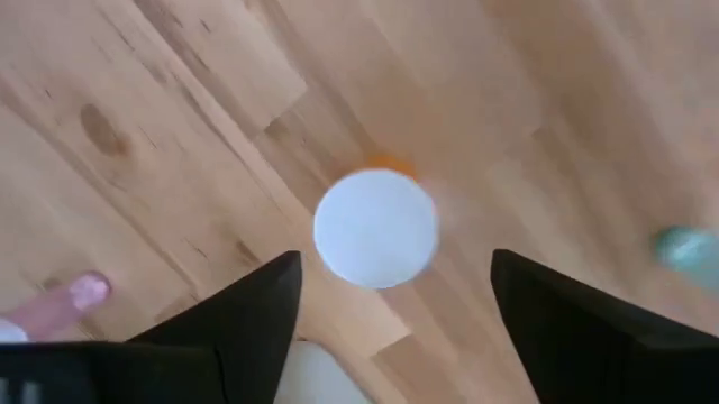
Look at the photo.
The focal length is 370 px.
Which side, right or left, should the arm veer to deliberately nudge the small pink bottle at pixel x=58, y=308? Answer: left
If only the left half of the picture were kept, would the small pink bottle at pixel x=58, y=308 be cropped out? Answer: no
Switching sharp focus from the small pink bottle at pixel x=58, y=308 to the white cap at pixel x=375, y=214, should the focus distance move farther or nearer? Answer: nearer
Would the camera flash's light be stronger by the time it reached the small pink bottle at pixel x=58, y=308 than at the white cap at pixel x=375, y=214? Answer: no
